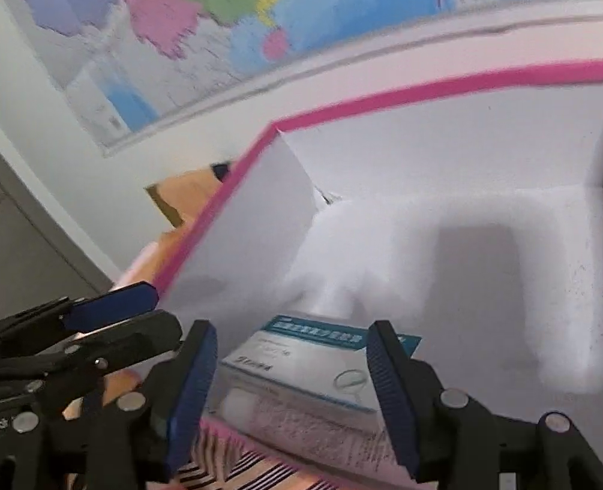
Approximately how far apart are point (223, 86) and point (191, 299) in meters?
0.248

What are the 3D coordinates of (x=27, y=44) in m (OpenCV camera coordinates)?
(-0.534, -0.391, 0.492)

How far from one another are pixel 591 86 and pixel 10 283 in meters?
1.532

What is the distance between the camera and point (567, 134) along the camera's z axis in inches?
7.76

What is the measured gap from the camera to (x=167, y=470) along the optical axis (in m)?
0.064

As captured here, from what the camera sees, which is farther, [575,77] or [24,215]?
[24,215]

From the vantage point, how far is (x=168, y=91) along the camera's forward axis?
1.402 ft

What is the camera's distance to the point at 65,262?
1219 mm

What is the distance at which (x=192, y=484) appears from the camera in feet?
0.735

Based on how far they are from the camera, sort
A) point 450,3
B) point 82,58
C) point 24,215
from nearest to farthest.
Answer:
1. point 450,3
2. point 82,58
3. point 24,215

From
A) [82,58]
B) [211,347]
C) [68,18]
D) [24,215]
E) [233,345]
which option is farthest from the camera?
[24,215]

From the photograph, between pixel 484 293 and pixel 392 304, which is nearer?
pixel 484 293

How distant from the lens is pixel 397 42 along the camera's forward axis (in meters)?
0.254

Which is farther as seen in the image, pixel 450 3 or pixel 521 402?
pixel 450 3

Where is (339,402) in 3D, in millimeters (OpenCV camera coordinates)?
(21, 84, 184)

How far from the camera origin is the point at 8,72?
62.2 cm

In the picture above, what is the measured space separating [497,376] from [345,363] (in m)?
0.091

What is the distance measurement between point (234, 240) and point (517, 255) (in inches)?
8.41

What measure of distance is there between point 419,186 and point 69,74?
59.8 cm

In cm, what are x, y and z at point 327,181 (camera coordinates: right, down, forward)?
(2.5, -6.1, 35.1)

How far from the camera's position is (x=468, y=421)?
6.7cm

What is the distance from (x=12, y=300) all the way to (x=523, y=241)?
1.463 m

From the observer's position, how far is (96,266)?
1329mm
